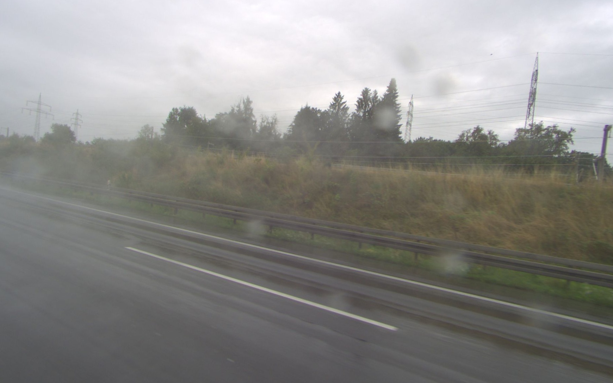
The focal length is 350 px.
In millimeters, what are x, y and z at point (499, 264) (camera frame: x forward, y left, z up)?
(10110, -5538, -2033)

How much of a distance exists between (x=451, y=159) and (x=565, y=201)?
6818 centimetres

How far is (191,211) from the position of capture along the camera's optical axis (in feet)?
56.2

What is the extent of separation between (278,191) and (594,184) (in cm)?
1523

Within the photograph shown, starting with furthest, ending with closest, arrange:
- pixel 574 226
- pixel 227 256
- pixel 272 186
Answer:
1. pixel 272 186
2. pixel 574 226
3. pixel 227 256

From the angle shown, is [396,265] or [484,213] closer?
[396,265]

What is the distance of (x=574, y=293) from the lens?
909cm

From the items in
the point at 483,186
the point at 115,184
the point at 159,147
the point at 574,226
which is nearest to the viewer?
the point at 574,226

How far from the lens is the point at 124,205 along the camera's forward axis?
1866 cm

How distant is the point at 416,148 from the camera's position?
7611 centimetres

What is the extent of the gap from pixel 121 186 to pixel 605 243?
23.0 metres

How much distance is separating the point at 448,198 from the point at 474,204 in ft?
3.76

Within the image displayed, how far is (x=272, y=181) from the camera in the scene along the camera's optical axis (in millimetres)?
22137

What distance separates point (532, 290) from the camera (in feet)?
30.8

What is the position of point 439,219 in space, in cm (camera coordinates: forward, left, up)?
(1532, -579, -120)

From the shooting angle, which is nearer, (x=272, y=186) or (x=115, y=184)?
(x=272, y=186)

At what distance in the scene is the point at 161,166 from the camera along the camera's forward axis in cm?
2850

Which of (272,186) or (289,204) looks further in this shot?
(272,186)

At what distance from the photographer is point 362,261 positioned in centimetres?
1188

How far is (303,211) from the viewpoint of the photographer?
1821cm

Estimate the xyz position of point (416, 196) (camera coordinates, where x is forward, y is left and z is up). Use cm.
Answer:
(1752, -549, -27)

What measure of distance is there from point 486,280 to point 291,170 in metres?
15.1

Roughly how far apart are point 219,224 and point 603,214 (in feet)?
50.4
